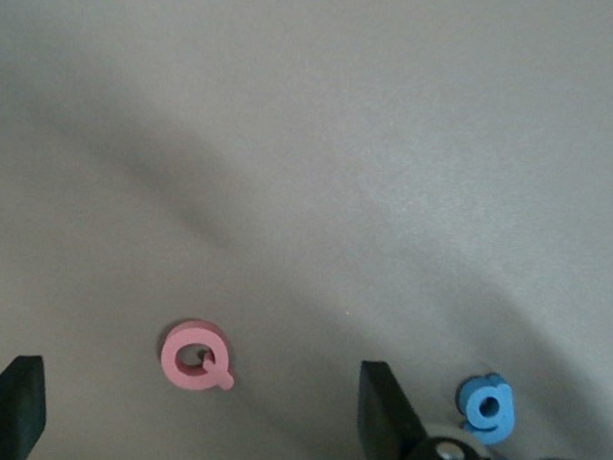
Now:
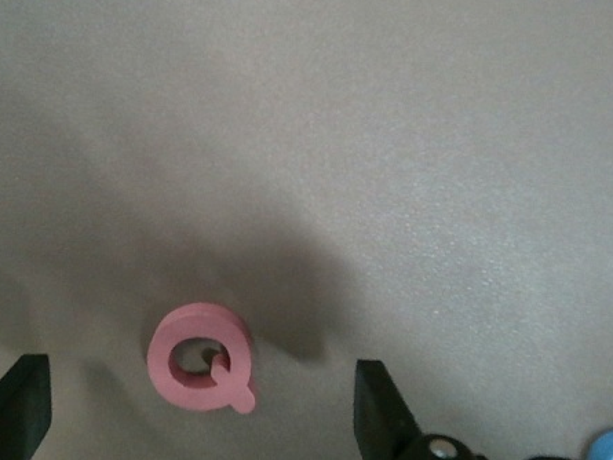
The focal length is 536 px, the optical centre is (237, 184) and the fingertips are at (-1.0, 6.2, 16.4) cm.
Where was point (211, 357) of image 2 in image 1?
[203, 355]
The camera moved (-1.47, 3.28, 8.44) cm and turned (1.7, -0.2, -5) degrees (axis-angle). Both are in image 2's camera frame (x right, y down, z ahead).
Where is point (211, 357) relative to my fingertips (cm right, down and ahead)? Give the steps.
Match in image 1: (203, 355)
Lens distortion: small
Corrected for the turn = (203, 355) rotated by (-1.7, 0.2, 5) degrees = (189, 369)
Disparity in x = 189 - 211 = -22 px
Pixels from centre = 189 - 237 = -48 px
Depth = (focal length * move right - pixels from centre * move ahead) / disparity = (536 * (-1.47) - (-48) * 8.44) / (-22) = (-787.92 - (-405.12)) / (-22) = -382.8 / (-22) = 17.4 cm
Right of the camera = (x - centre x) * depth / focal length = (211 - 237) * 17.4 / 536 = -0.8 cm
Down from the camera = (y - centre y) * depth / focal length = (357 - 184) * 17.4 / 536 = 5.6 cm
From the fingertips = (right, down, depth) - fingertips = (-0.8, 5.6, 17.4) - (-1.0, 6.2, 16.4) = (0.2, -0.6, 1.0) cm
Would the fingertips close on that exact spot? maybe
